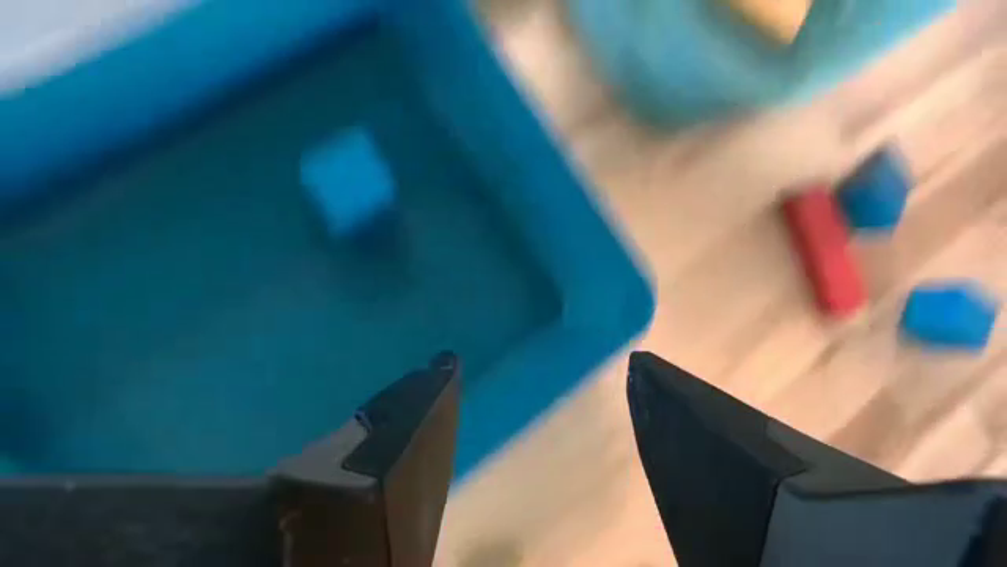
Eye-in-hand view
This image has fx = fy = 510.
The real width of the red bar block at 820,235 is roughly 3 cm.
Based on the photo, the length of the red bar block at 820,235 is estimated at 7 cm.
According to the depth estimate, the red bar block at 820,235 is 28 cm from the camera.
